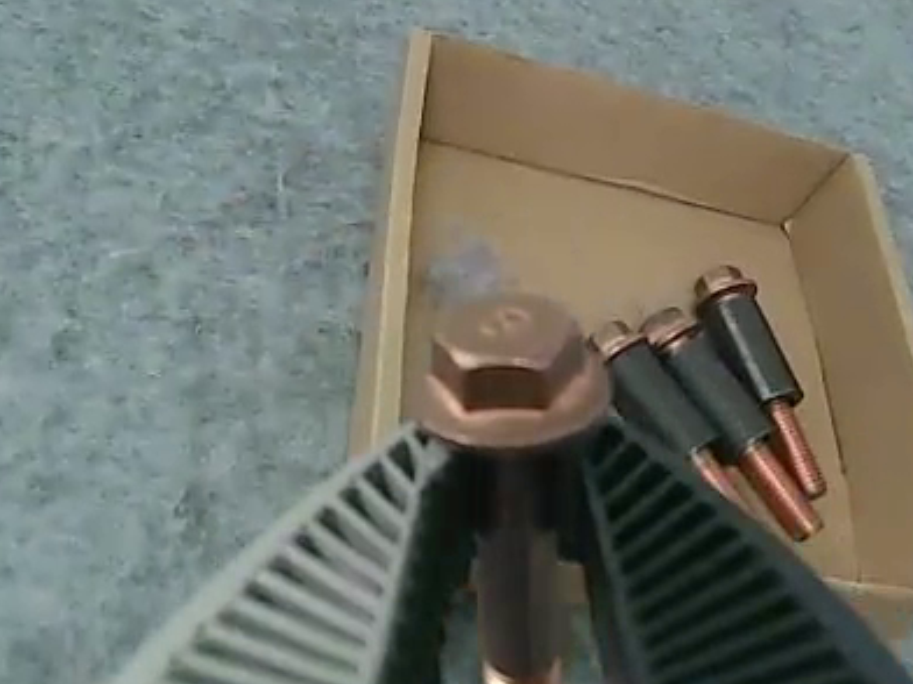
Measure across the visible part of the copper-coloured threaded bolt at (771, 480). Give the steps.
Actual size ≈ 3.0 cm
Edge pixels: (751, 449), (809, 536)
Size in pixels = √((809 - 751)² + (536 - 449)²) = 105 px
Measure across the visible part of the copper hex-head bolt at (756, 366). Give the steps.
Actual size ≈ 8.4 cm
Edge pixels: (713, 267), (813, 498)
Size in pixels = √((813 - 713)² + (498 - 267)²) = 252 px
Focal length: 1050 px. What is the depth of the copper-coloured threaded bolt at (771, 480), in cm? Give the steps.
Depth = focal length · actual size / size in pixels = 1050 · 3.0 / 105 = 30.0 cm
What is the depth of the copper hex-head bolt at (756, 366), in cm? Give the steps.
Depth = focal length · actual size / size in pixels = 1050 · 8.4 / 252 = 35.0 cm
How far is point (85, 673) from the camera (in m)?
0.218
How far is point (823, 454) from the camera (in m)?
0.344
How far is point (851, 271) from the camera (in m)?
0.372
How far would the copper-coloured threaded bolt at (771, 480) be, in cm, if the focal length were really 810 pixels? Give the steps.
Depth = focal length · actual size / size in pixels = 810 · 3.0 / 105 = 23.1 cm
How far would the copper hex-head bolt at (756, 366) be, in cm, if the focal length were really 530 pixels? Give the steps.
Depth = focal length · actual size / size in pixels = 530 · 8.4 / 252 = 17.7 cm
